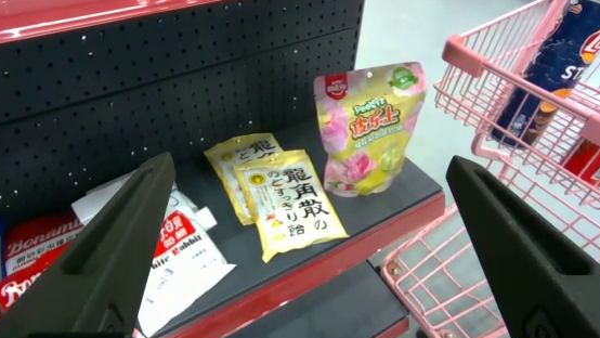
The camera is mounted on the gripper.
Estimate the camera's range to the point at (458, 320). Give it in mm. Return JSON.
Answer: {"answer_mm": 914}
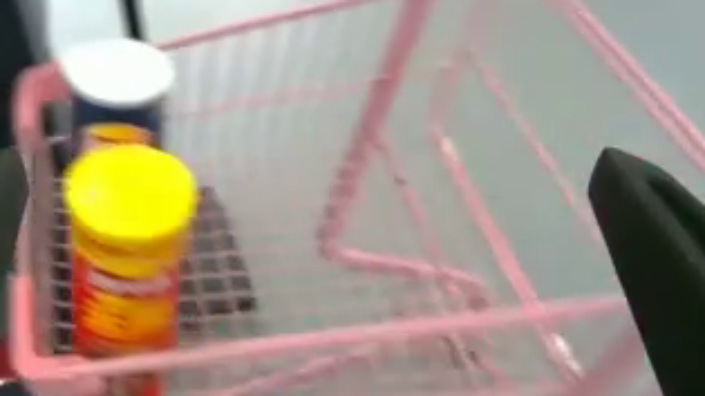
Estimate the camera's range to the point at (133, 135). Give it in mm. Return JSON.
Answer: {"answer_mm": 476}
